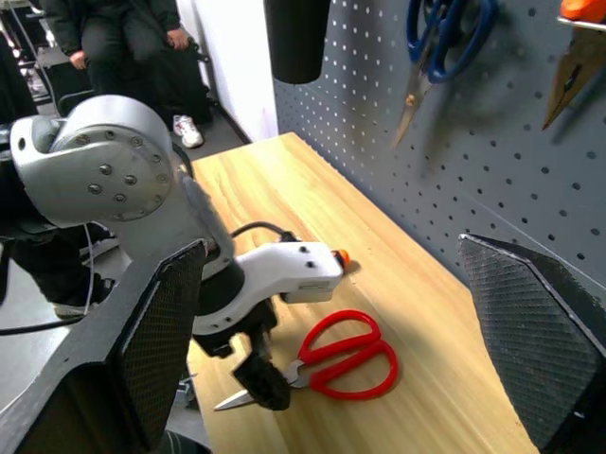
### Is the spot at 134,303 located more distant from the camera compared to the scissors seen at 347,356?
no

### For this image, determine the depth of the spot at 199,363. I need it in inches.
In camera coordinates, the spot at 199,363 has a depth of 14.3 in.

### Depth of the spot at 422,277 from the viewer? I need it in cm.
From the lens, the spot at 422,277 is about 41.3 cm away.

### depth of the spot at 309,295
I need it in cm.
The distance between the lens and the spot at 309,295 is 28.8 cm.

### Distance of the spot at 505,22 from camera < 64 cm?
yes

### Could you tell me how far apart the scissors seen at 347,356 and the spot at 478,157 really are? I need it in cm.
The straight-line distance between the scissors seen at 347,356 and the spot at 478,157 is 22.3 cm.

